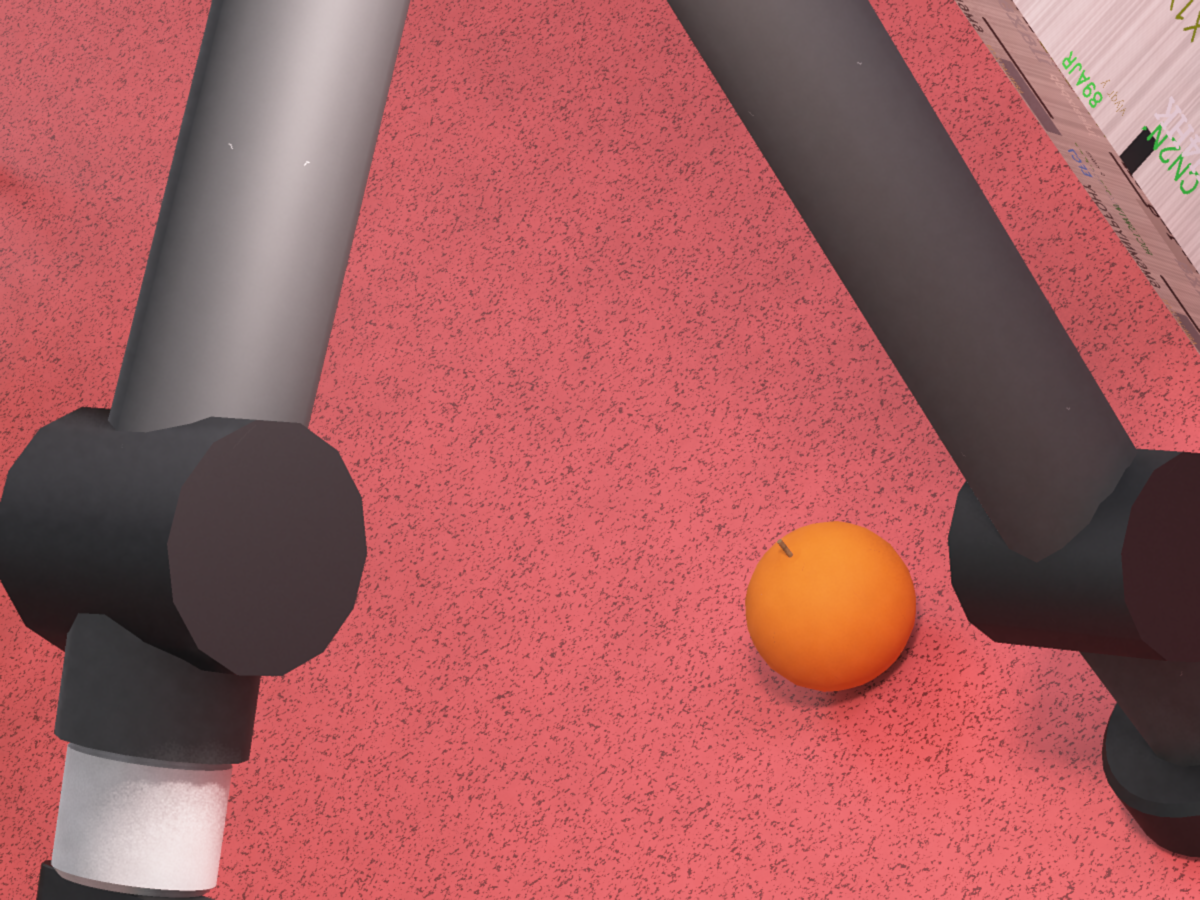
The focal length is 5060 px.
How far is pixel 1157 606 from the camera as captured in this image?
1995 mm

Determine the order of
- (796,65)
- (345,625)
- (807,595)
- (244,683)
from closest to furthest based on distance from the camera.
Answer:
(244,683) → (796,65) → (807,595) → (345,625)

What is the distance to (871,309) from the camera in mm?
1946

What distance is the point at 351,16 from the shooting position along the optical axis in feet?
5.56

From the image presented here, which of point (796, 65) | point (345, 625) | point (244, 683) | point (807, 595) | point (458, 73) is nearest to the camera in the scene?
point (244, 683)

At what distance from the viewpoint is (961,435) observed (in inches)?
77.74

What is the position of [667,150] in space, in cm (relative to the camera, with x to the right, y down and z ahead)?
(3.6, -15.9, 268.4)

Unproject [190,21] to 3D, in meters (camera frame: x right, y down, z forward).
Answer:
(-0.249, -0.261, 3.078)

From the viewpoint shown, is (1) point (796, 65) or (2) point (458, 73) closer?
(1) point (796, 65)

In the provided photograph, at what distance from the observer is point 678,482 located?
2474 mm

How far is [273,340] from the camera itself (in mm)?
1670

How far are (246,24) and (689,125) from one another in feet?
3.32

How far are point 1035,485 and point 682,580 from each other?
45.7 centimetres

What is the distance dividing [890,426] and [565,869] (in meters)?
0.27

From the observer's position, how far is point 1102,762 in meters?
2.12

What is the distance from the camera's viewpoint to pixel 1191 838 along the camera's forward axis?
6.813 feet

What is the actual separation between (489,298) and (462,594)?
229mm

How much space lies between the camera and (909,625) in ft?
7.44

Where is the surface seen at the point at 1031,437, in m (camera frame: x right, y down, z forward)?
(0.168, -0.005, 1.970)

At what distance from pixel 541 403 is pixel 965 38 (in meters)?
0.29

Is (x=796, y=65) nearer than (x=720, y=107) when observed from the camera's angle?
Yes

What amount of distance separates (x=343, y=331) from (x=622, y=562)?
343 millimetres
